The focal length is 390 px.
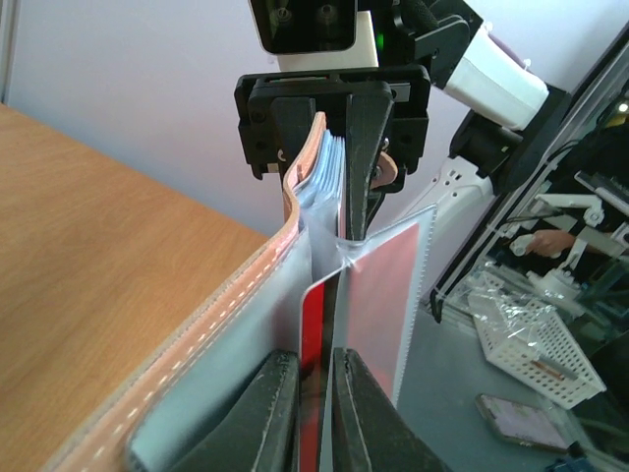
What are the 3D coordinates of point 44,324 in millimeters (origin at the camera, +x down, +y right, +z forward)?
(97, -284, 405)

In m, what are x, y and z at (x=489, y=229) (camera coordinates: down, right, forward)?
(-0.007, 0.355, 0.761)

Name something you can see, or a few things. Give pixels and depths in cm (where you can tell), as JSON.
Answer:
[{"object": "dark red card", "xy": [312, 324], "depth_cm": 9.1}, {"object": "clear sleeve", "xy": [385, 295]}]

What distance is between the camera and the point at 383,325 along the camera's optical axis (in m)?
0.107

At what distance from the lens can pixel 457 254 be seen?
2.642ft

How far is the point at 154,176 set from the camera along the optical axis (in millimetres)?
803

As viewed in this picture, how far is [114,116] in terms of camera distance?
764 millimetres

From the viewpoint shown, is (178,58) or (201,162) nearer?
(178,58)

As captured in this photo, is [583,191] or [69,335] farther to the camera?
[583,191]

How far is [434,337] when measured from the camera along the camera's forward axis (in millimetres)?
755

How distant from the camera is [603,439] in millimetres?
720

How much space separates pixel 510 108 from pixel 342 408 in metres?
0.407

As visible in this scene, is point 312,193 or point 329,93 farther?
point 329,93

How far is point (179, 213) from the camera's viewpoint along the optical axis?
0.708 m

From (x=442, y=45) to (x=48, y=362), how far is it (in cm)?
44.8

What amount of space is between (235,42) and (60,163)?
0.375m

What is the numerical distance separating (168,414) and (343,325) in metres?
0.046

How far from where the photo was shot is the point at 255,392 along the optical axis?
2.80 inches
